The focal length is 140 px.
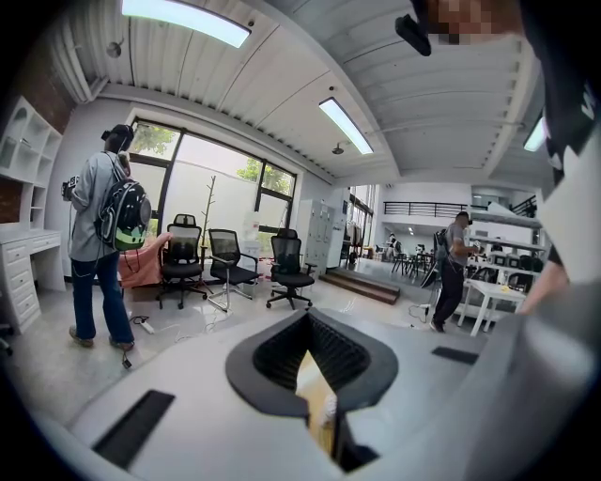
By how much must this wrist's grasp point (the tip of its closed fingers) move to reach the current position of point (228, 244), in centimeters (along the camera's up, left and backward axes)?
(-2.1, 109.8, -181.0)

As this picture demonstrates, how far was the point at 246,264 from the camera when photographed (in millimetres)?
2204

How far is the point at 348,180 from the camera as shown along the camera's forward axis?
384.3cm

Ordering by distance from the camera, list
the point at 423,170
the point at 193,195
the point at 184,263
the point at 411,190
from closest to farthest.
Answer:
the point at 184,263 < the point at 193,195 < the point at 423,170 < the point at 411,190

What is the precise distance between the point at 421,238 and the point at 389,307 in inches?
119.14

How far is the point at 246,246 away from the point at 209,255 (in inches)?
31.08

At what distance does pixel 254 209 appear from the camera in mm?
2907

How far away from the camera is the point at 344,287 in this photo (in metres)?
3.092

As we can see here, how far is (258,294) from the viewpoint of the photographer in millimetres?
2200

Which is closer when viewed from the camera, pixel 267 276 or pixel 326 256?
pixel 267 276

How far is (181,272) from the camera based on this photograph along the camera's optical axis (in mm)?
1406

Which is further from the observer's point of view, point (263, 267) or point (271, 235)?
point (271, 235)

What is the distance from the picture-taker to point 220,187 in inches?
93.78

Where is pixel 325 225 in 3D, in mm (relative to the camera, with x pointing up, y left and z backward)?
(343, -545, -3502)

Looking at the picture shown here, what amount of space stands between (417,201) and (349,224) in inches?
93.91

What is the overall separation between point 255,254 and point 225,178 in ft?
5.241

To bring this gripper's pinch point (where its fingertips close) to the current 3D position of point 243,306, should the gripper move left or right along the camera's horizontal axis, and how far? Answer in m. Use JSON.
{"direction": "left", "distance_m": 0.832}

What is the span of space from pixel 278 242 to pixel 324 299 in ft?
4.223

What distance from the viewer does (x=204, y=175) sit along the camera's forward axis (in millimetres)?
2140

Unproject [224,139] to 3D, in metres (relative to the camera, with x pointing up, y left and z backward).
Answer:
(1.889, 1.482, -2.140)

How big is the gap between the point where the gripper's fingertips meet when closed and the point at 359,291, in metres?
3.164

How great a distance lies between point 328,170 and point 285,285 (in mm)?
3371

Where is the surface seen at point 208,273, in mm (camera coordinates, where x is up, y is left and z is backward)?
(-574, 1597, -2074)

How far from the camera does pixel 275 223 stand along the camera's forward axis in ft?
11.272

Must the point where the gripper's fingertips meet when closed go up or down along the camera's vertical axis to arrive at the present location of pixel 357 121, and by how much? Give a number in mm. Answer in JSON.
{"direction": "up", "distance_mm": 1923}

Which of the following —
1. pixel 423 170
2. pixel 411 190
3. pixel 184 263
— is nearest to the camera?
pixel 184 263

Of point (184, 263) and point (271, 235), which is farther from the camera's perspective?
point (271, 235)
